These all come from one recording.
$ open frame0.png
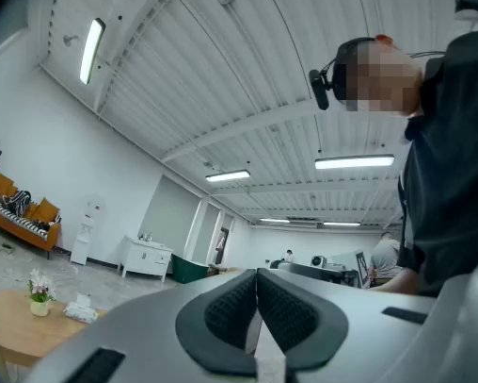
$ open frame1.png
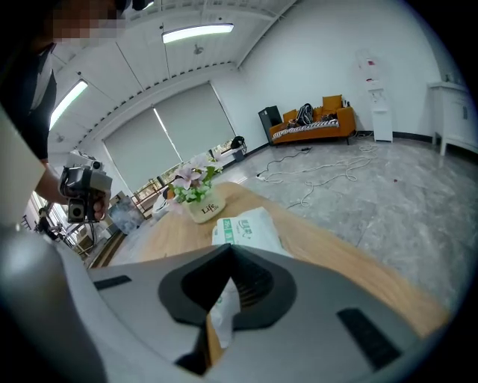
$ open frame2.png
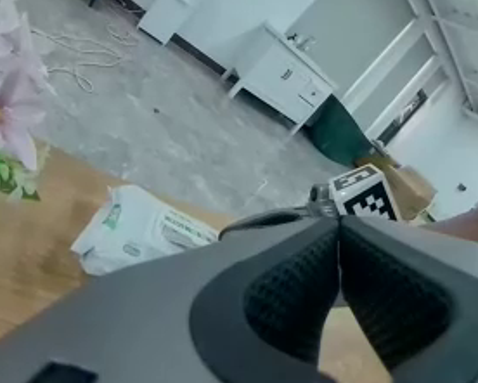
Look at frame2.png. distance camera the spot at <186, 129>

1.59 m

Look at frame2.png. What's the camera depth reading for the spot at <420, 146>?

4.38 m

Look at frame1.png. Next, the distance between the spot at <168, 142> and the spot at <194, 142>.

0.72 m

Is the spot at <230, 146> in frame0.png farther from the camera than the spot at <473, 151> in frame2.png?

nope

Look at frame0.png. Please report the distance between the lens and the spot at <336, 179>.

2.66 m

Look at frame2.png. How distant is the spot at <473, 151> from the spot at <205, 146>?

4.90 m

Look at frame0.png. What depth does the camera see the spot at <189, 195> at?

4.43 m

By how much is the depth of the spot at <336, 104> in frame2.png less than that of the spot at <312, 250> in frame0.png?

1.52 m

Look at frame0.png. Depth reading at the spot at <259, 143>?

2.43 m

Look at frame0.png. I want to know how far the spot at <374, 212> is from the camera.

3.19 m

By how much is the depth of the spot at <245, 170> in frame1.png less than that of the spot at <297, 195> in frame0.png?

1.45 m

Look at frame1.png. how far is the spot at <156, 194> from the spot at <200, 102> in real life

2.90 m

